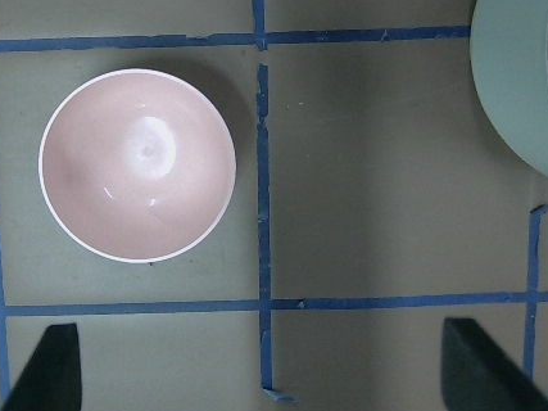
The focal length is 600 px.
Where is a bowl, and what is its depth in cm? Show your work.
Pixel: (136, 154)
Edges: (39, 166), (235, 166)
Size in pixels = 235 - 39 = 196 px
True size ≈ 15.5 cm
Distance = focal length × true size / size in pixels = 600 × 15.5 / 196 = 47.4 cm
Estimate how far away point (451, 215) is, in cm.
52.4
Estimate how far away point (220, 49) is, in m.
0.507
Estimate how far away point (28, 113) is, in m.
0.514
